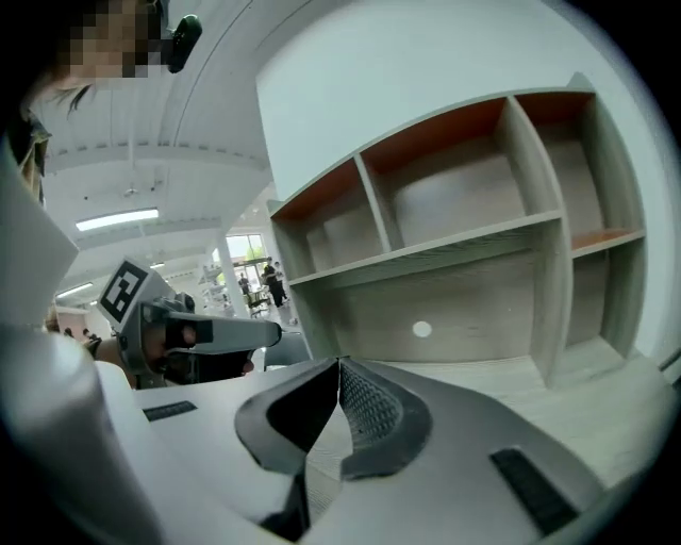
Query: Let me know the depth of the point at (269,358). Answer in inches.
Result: Looks like 32.2 in.
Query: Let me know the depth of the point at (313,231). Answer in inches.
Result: Looks like 20.7 in.
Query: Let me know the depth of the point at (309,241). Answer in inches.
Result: Looks like 21.4 in.
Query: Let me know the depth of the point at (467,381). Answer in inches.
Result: Looks like 11.1 in.
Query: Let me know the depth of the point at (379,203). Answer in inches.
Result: Looks like 11.0 in.
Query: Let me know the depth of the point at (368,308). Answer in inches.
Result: Looks like 18.8 in.
